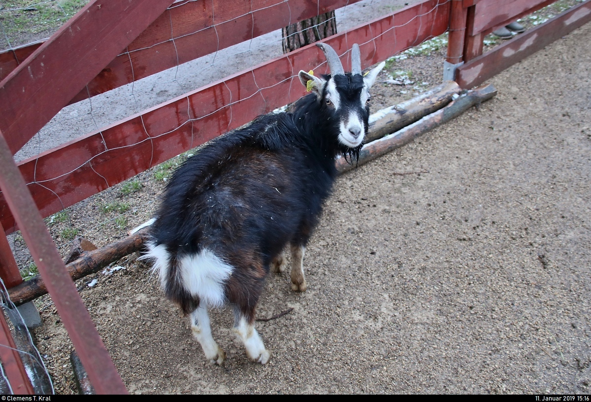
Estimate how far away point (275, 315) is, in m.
3.44
